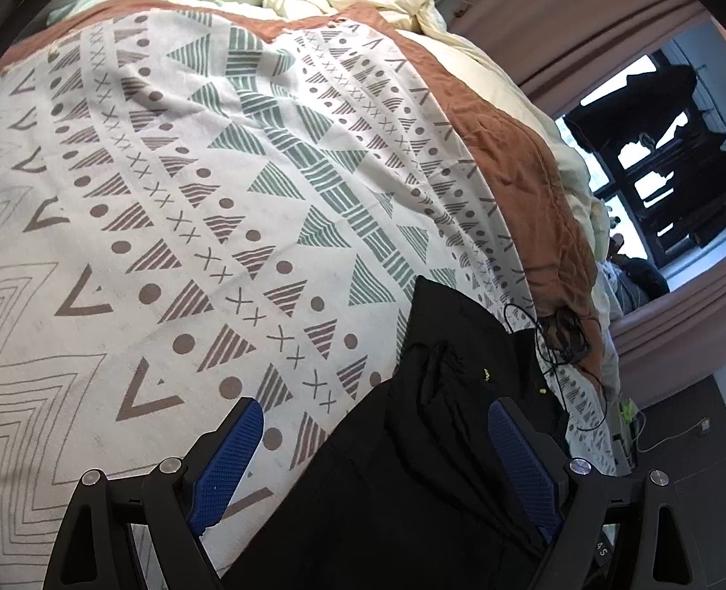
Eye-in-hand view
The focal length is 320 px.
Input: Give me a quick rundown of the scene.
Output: The camera looks over a bed with a white cover printed with brown and green geometric shapes, with rust and cream bedding along its far edge. A black piece of fabric, likely a garment, lies on the bed between the gripper fingers, with a tangled dark cable beside it. Behind are pinkish curtains and a bright window with dark clothes hanging in front of it.
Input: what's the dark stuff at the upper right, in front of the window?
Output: hanging dark clothes
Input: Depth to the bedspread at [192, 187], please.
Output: Somewhere near 25.9cm.
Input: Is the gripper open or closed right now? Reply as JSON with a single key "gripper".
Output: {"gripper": "open"}
